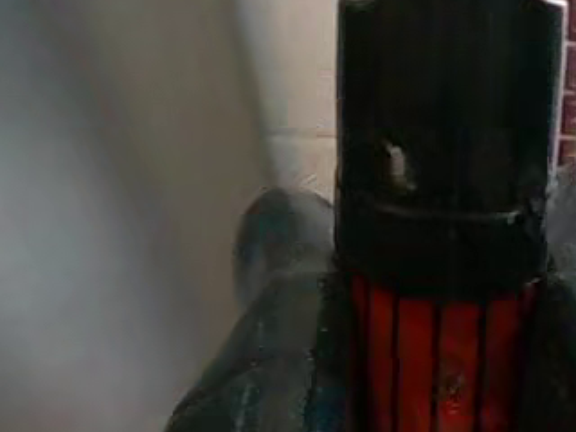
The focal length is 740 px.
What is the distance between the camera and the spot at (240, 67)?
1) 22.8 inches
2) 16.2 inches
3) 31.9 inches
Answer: 3
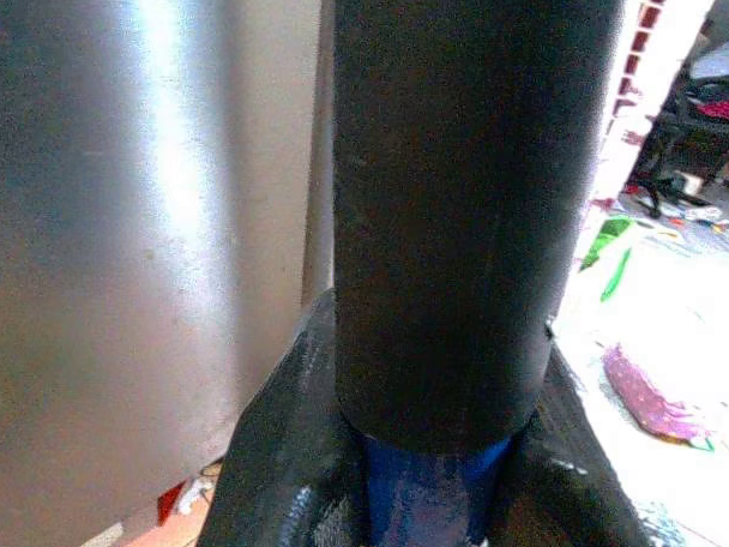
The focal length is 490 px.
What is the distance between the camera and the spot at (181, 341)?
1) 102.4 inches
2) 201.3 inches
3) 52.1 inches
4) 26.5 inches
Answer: 4
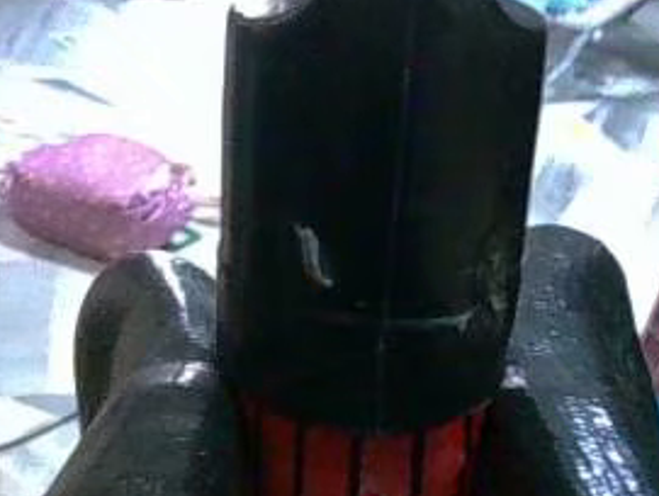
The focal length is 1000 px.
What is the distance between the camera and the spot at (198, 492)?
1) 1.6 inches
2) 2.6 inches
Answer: 2
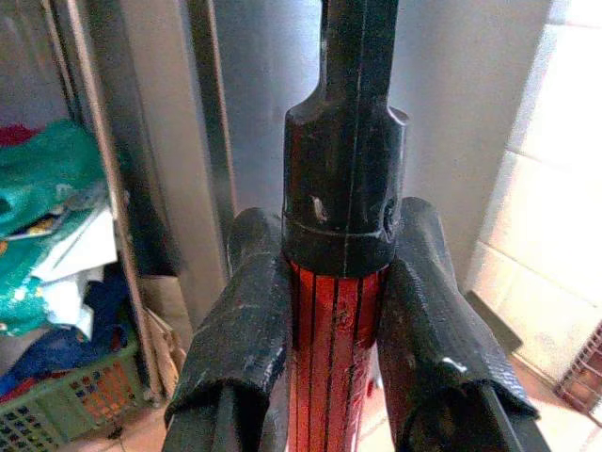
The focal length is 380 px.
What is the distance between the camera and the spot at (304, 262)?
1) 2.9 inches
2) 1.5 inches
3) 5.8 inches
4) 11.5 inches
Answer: 1
